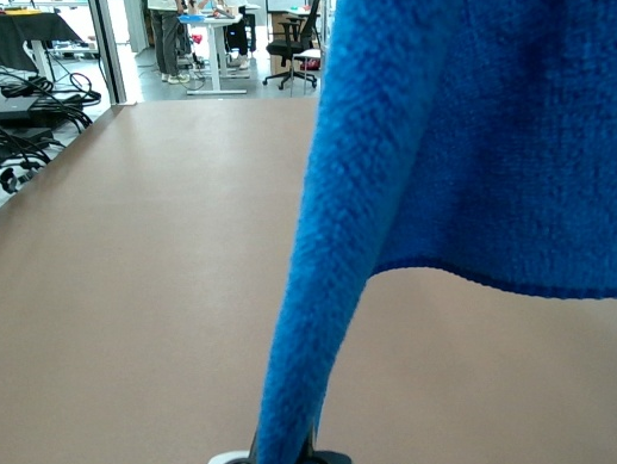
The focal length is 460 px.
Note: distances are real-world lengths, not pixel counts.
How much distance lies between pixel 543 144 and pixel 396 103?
0.062 meters

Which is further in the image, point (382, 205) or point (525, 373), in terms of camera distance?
point (525, 373)

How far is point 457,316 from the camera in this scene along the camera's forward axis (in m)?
0.488

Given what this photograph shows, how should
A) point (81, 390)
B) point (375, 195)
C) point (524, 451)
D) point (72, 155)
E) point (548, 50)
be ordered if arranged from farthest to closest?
point (72, 155), point (81, 390), point (524, 451), point (548, 50), point (375, 195)

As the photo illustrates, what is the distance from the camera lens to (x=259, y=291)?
535 millimetres

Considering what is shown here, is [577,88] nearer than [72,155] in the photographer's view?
Yes

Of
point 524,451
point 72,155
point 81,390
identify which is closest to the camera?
point 524,451

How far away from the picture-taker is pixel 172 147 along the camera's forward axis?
1080 millimetres

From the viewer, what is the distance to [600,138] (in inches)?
5.01

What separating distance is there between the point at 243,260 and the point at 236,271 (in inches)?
1.10

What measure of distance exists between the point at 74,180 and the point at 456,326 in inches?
29.74

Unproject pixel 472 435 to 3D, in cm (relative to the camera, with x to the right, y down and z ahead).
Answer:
(12.9, 16.0, 35.0)

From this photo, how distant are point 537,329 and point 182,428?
0.357 meters

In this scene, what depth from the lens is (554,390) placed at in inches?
15.36

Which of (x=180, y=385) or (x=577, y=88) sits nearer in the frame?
(x=577, y=88)

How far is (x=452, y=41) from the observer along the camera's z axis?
11.5cm

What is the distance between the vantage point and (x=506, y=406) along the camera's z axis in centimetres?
37.6

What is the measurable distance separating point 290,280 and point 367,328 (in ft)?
1.274

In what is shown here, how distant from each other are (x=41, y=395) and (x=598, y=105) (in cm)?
45.1

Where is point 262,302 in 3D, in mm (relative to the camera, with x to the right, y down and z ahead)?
(-51, 79, 518)

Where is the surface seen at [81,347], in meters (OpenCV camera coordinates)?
(-0.224, 0.114, 0.452)

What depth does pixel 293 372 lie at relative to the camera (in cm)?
10.2

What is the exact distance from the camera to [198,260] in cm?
60.5
